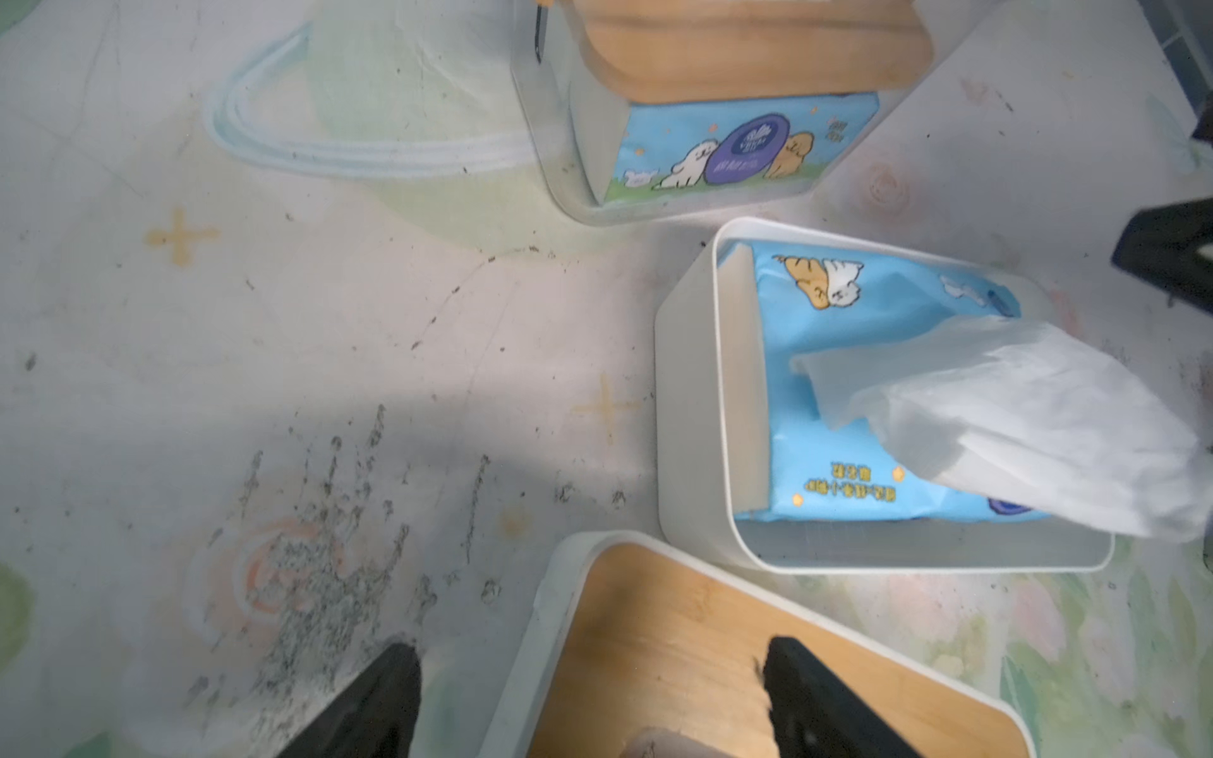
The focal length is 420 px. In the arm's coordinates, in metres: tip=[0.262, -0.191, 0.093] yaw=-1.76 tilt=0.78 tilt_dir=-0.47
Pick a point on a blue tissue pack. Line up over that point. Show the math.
Blue tissue pack: at (836, 298)
Spot straight below the gripper: (569, 625)
Offset right in the image ≈ 0.097 m
Offset up in the image ≈ 0.102 m
Image right, in the arm's axes = (cos(yaw), sin(yaw)) = (cos(-1.76), sin(-1.76)) = (-0.188, -0.982)
Image up, in the arm's axes = (-sin(yaw), cos(yaw)) = (0.982, -0.188)
Move = offset right × image right + offset up × image up = 0.097 × (-0.188, -0.982) + 0.102 × (0.982, -0.188) = (0.082, -0.114) m
Target = tip + move = (0.262, -0.191) + (0.082, -0.114) = (0.344, -0.305) m
Distance to move = √(0.082² + (-0.114)²) = 0.140 m
Lined up already (within 0.02 m)? 0.140 ≥ 0.02, so no
